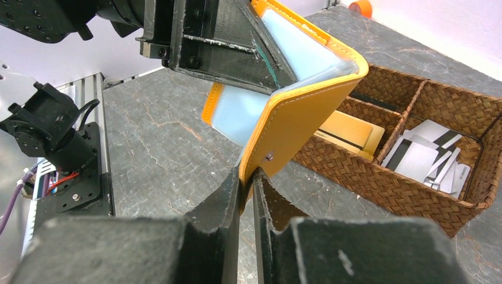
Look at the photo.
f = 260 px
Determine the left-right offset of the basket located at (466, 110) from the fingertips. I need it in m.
0.319 to the right
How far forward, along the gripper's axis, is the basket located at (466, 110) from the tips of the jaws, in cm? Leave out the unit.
19.0
